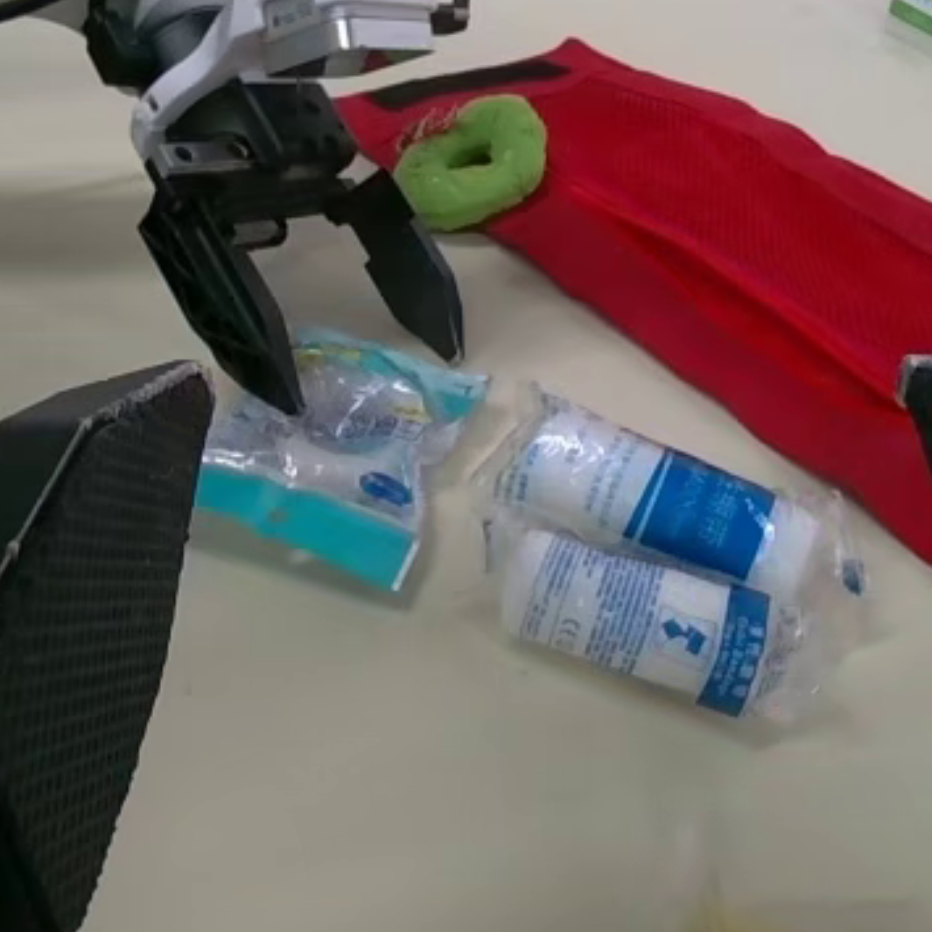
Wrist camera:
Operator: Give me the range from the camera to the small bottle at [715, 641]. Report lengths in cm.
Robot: 24.0cm
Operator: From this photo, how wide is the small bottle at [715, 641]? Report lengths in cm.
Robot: 2.8cm
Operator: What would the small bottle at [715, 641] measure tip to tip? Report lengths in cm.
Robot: 8.1cm
